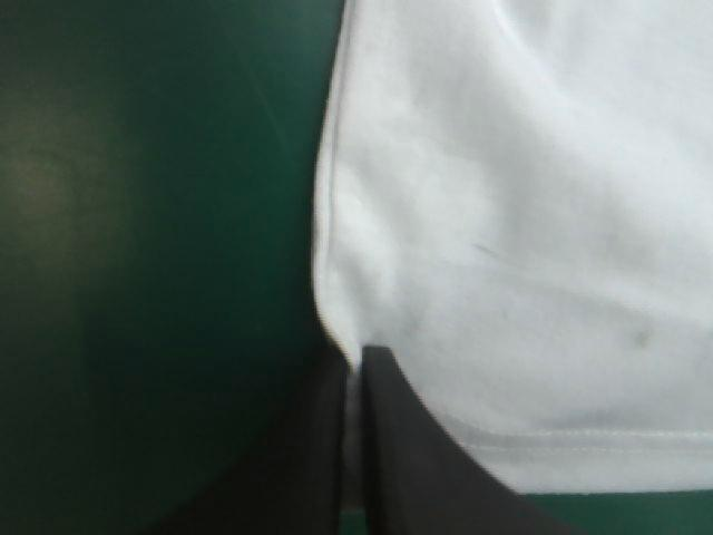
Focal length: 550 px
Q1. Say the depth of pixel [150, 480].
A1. 118 millimeters

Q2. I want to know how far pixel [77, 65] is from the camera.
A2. 95 millimeters

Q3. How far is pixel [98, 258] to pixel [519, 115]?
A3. 86 millimeters

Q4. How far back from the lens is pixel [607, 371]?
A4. 122 millimeters

